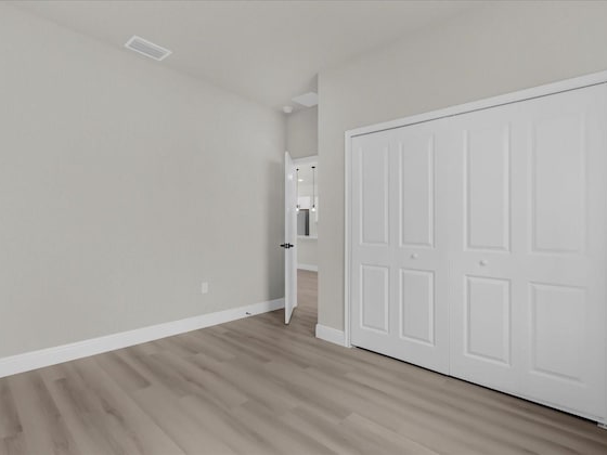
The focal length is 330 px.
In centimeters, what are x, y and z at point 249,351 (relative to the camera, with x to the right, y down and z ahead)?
(-52, 121, 318)

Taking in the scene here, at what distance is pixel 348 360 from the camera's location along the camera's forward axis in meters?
2.98

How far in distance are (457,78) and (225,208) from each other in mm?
2945

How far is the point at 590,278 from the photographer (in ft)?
6.57

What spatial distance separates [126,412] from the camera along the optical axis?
2.15 m

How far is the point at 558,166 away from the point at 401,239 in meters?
1.25

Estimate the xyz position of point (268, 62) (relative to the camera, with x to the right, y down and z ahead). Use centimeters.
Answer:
(-37, -174, 344)

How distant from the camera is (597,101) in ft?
6.51

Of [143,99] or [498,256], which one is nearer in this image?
[498,256]

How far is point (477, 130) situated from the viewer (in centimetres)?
248

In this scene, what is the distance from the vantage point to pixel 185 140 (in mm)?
3805

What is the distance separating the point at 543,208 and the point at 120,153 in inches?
145

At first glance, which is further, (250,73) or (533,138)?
(250,73)

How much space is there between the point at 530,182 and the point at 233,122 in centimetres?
341

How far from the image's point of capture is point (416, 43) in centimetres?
283

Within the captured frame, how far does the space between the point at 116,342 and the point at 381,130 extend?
10.9 ft

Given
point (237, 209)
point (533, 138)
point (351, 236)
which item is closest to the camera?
point (533, 138)

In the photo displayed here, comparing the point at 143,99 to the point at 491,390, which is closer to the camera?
the point at 491,390

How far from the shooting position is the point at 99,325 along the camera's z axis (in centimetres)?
315

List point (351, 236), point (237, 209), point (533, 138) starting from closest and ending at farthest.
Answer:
1. point (533, 138)
2. point (351, 236)
3. point (237, 209)

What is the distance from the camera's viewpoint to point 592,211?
1997 mm

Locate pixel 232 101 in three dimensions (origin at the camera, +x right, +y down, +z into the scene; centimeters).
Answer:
(-93, -165, 427)

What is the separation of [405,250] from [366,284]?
544 millimetres
